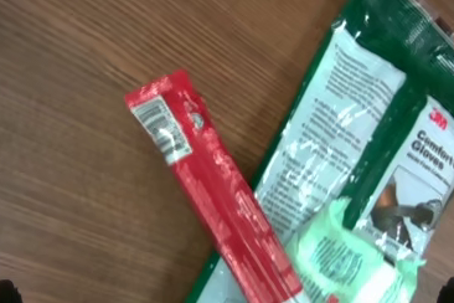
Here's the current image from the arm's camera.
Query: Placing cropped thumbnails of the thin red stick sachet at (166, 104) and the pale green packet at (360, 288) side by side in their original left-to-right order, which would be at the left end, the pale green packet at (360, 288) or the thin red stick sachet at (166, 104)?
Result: the thin red stick sachet
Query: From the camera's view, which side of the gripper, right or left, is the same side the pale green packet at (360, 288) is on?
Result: right
